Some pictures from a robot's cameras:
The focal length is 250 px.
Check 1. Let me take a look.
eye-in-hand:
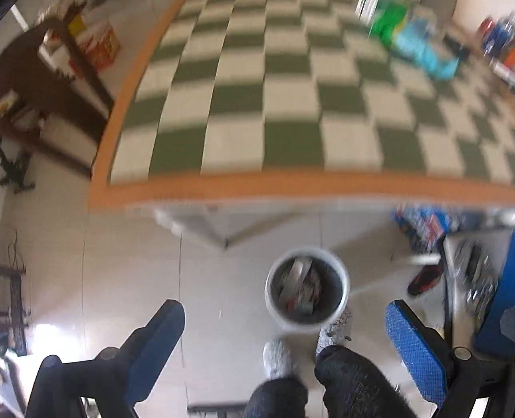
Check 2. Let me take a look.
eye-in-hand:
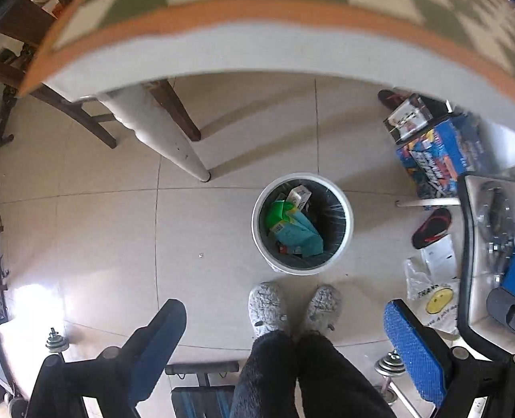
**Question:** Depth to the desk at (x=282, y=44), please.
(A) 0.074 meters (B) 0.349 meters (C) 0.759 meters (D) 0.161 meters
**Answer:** D

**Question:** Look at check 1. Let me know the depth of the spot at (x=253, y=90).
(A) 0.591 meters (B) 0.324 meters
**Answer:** B

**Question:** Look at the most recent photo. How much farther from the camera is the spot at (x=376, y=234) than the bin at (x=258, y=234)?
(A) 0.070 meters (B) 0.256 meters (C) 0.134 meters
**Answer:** B

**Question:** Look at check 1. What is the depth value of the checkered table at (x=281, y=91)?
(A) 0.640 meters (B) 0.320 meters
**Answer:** B

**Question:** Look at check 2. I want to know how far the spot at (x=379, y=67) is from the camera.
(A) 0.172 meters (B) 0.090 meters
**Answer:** A

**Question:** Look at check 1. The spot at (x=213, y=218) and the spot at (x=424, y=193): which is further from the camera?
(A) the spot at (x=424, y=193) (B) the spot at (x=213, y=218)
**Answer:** B

